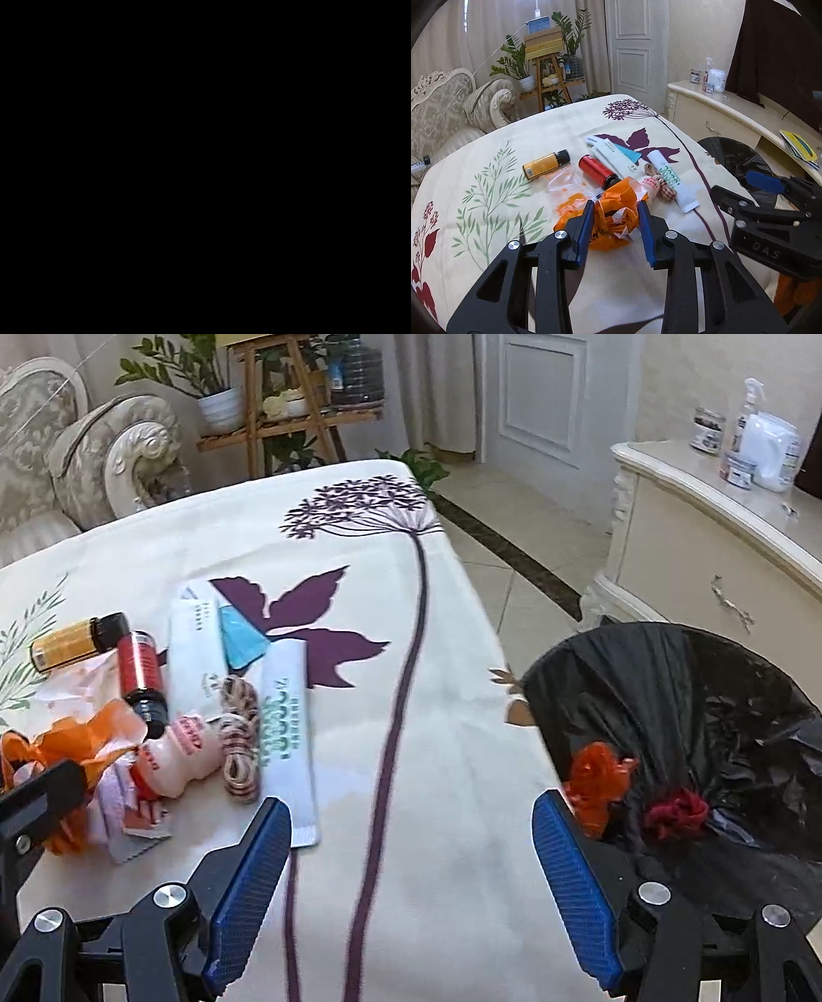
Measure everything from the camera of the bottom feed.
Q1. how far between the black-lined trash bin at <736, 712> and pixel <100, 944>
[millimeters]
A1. Best guess: 426 millimeters.

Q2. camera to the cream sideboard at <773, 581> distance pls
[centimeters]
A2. 57.9 centimeters or so.

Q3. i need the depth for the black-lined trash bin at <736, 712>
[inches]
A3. About 12.4 inches.

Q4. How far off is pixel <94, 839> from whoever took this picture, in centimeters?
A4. It's roughly 14.4 centimeters from the lens.

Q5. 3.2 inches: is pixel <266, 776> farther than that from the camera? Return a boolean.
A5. True

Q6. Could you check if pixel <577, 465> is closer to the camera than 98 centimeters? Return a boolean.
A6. False

